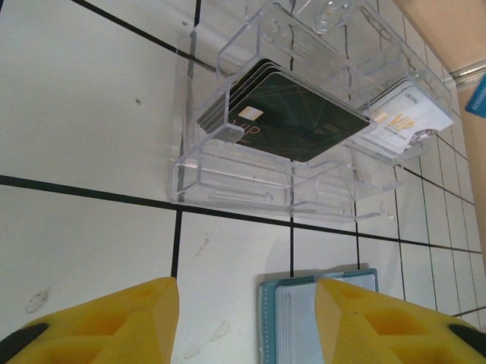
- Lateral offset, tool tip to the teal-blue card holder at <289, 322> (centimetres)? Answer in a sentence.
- Compared with the fingertips, the teal-blue card holder at <289, 322> sits off to the side by 3.1 centimetres right.
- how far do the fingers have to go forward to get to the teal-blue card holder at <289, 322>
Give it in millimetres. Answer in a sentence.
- Only counting the approach direction, the teal-blue card holder at <289, 322> is forward of the fingertip plane by 71 millimetres.
